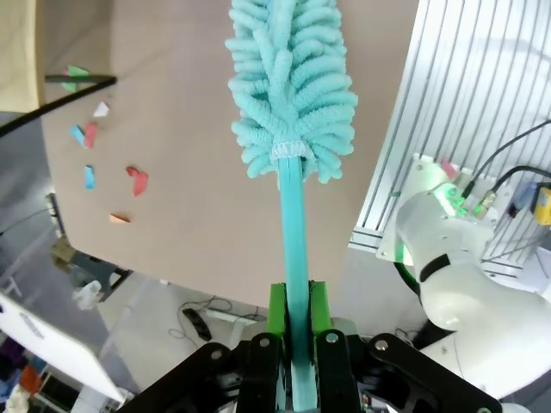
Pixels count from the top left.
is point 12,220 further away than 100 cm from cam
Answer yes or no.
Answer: yes
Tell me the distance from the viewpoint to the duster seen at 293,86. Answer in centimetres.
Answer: about 12.3 cm
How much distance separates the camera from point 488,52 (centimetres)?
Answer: about 40.1 cm
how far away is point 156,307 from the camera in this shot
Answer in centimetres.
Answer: about 222.7 cm
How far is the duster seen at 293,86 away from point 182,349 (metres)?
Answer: about 2.849 m
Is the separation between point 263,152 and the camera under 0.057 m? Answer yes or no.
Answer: no
